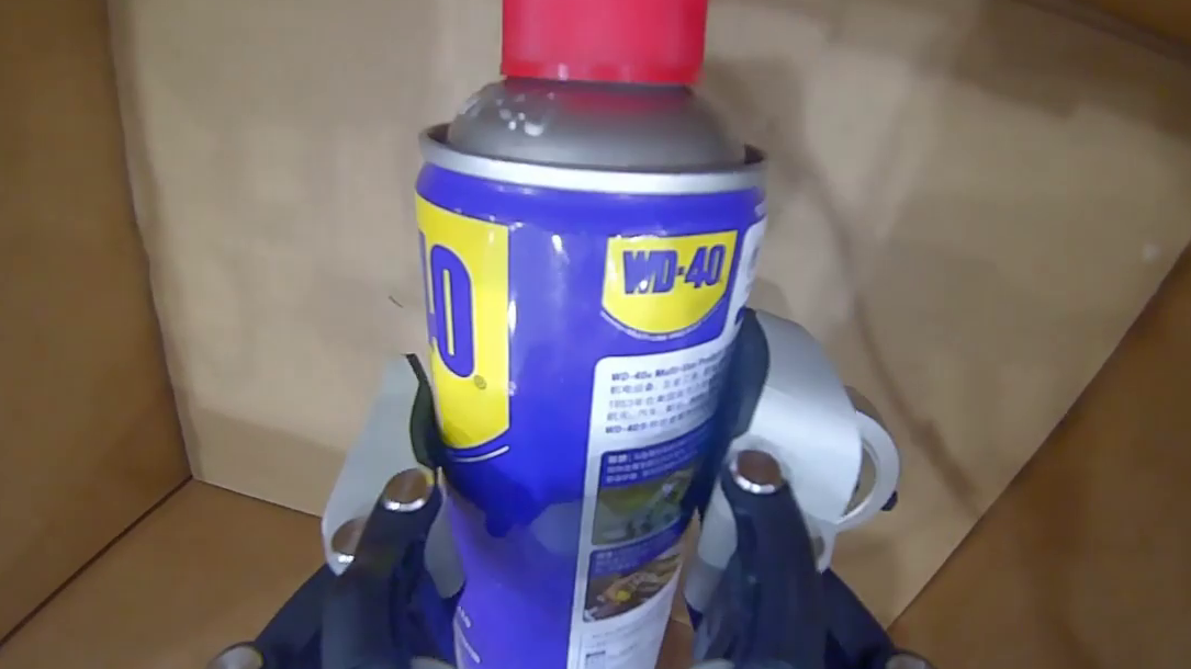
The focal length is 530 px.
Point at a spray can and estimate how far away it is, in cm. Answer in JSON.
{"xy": [593, 219], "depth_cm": 6.7}
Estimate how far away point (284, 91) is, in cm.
13.4
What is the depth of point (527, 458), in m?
0.086
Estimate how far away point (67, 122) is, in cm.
13.2
